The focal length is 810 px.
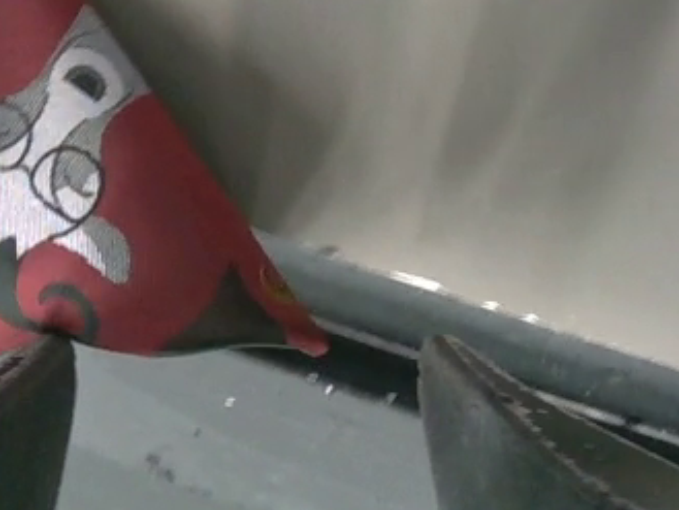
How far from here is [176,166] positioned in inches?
5.38

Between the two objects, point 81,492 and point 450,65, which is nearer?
point 450,65

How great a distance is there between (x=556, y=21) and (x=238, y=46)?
56 millimetres

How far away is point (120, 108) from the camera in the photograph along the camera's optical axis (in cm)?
13.4

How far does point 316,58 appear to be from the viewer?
5.76 inches

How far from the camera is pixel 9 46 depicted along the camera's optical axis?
133 millimetres

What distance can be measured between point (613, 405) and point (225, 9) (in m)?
0.13

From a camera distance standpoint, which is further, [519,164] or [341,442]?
[341,442]

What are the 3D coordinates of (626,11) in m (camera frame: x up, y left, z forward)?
(0.037, -0.044, 0.128)

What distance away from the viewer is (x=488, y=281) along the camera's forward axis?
0.17m

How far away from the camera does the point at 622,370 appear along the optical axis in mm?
189

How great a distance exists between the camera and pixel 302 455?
22.3cm

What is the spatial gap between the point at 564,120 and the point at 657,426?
3.64 inches

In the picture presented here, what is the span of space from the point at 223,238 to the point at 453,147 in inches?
1.80

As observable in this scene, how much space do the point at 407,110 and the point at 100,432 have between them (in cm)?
15.0

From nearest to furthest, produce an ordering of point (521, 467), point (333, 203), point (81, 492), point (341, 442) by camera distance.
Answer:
point (521, 467) → point (333, 203) → point (341, 442) → point (81, 492)

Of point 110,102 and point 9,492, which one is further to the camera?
point 110,102

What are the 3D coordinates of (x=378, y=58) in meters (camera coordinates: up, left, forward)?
(0.035, -0.007, 0.143)

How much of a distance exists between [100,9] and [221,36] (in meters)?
0.03

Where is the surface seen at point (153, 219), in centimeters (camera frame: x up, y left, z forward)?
(0.6, 3.1, 13.2)

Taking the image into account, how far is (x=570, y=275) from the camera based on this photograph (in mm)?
163

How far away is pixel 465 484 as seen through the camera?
0.12m

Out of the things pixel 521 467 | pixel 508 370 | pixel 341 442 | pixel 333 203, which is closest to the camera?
pixel 521 467
